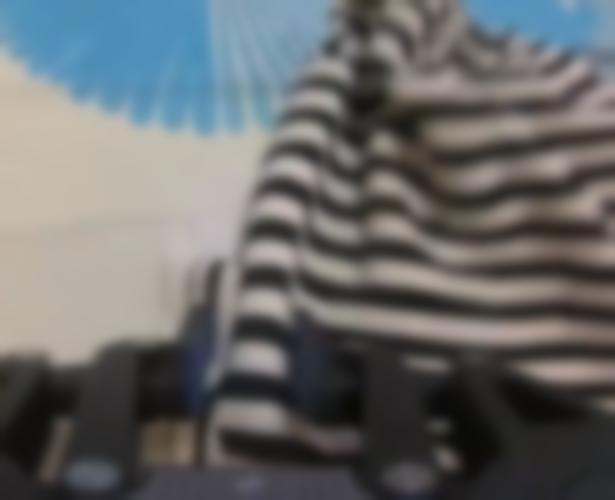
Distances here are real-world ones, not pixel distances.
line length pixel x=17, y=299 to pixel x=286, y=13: 7.9 inches
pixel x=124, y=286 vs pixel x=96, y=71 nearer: pixel x=124, y=286
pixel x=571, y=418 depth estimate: 3.1 inches
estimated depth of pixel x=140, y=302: 7.2 inches
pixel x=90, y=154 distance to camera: 8.0 inches
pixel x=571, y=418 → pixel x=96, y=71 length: 8.9 inches
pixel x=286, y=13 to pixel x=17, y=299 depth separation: 4.0 inches
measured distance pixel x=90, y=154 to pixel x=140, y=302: 2.6 inches
